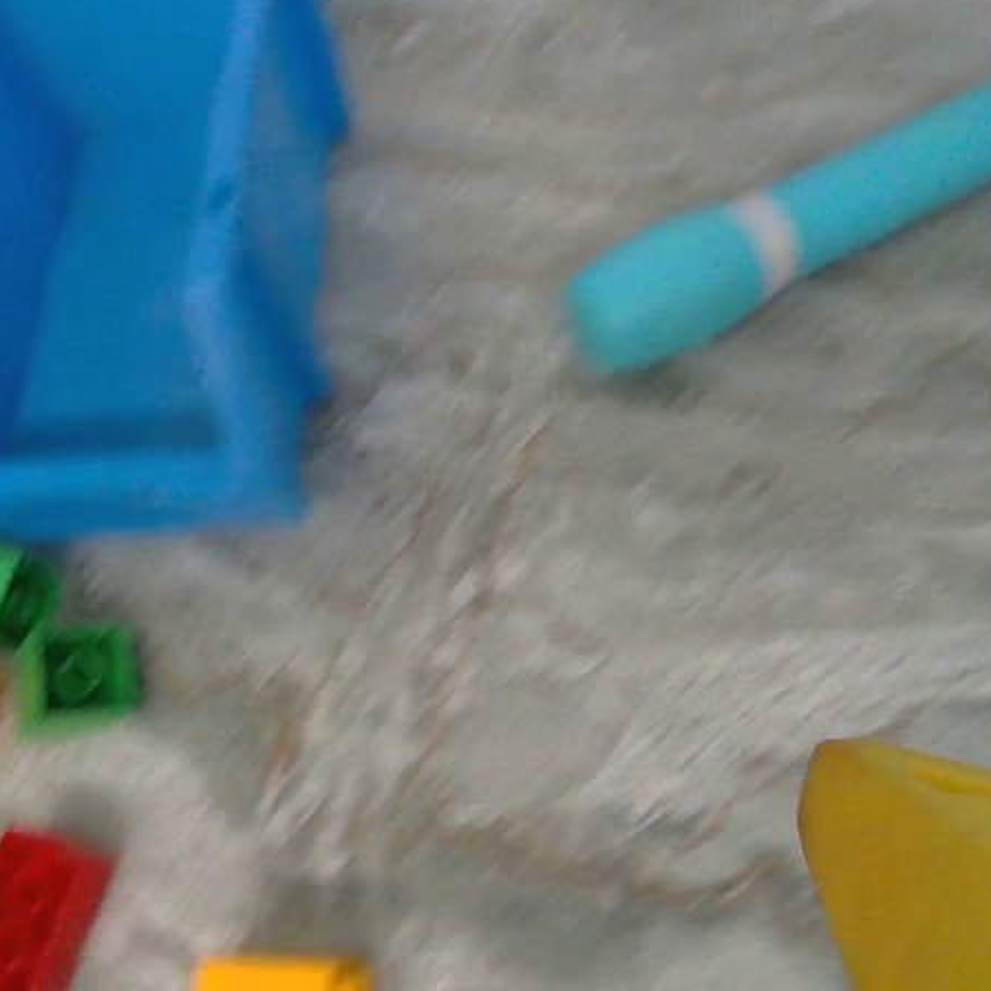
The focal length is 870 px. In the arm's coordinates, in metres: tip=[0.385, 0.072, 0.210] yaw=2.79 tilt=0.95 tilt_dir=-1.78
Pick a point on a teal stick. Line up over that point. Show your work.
Teal stick: pixel (848, 208)
Spot straight below the gripper: (524, 871)
Error right in the picture ≈ 0.130 m
Error up in the picture ≈ 0.198 m
Picture right, in the arm's axes = (cos(yaw), sin(yaw)) = (cos(2.79), sin(2.79)) = (-0.939, 0.344)
Picture up, in the arm's axes = (-sin(yaw), cos(yaw)) = (-0.344, -0.939)
Move = error right · picture right + error up · picture up = 0.130 · (-0.939, 0.344) + 0.198 · (-0.344, -0.939) = (-0.190, -0.141) m
Target = tip + move = (0.385, 0.072) + (-0.190, -0.141) = (0.195, -0.069) m
Length of the move = √((-0.190)² + (-0.141)²) = 0.237 m
Already lined up (within 0.02 m)? 0.237 ≥ 0.02, so no
